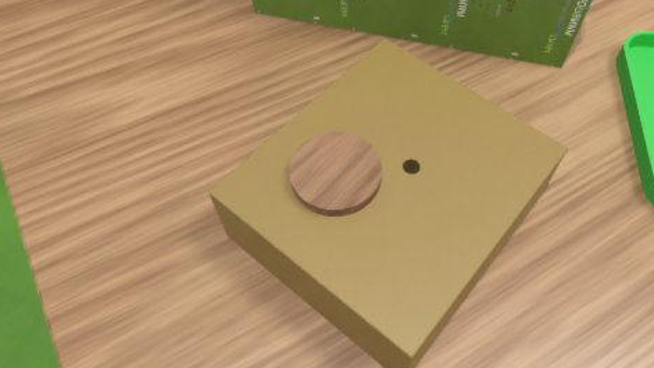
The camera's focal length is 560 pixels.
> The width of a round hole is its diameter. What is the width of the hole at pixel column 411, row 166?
9 mm
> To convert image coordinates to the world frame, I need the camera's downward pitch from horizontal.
59 deg
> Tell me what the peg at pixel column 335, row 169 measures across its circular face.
46 mm
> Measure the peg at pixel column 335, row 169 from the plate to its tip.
7 mm
